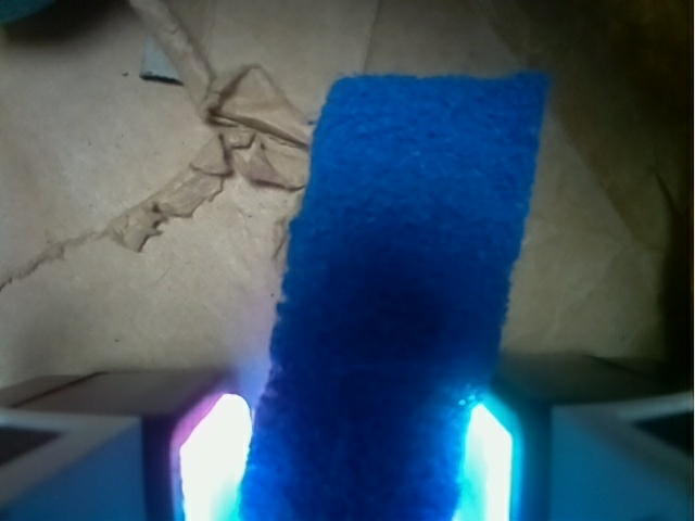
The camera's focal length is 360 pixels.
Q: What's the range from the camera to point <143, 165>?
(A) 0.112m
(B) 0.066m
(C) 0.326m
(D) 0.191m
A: B
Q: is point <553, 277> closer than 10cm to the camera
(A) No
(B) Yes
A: B
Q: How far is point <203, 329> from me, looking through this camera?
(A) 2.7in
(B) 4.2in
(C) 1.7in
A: A
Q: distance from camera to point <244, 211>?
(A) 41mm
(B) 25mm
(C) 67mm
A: C
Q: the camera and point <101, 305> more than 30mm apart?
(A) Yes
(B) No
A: A
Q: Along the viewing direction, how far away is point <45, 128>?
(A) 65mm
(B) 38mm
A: A
